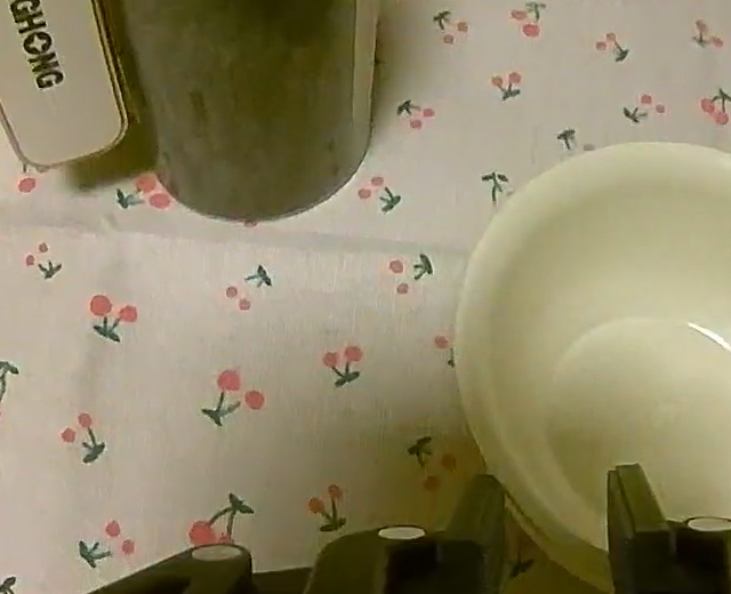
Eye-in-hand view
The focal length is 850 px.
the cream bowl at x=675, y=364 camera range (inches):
8.5
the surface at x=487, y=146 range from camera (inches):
10.7
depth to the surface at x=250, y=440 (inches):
8.8
